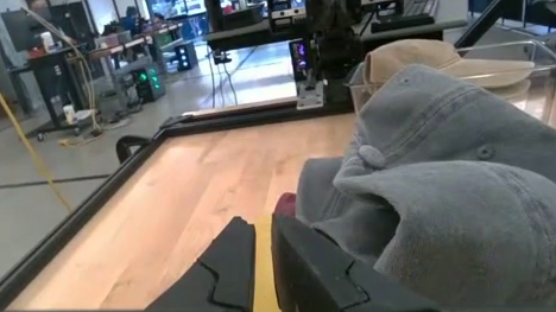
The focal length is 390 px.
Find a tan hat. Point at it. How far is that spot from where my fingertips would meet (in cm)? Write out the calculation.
Where the fingertips would meet: at (258, 224), depth ≈ 11.0 cm
Tan hat: at (493, 74), depth ≈ 46.2 cm
Ahead = object depth - fingertip depth = 46.2 - 11.0 = 35.2 cm
Right of the fingertips ≈ 31.9 cm
Down from the fingertips ≈ -12.0 cm
Straight-line distance = sqrt(ahead^2 + right^2 + down^2) = sqrt(35.2^2 + 31.9^2 + (-12.0)^2) = 49.0 cm
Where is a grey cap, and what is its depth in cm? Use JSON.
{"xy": [474, 228], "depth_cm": 14.2}
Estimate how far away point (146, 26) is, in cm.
487.6
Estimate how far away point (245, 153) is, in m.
0.657
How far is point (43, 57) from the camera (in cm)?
405.3
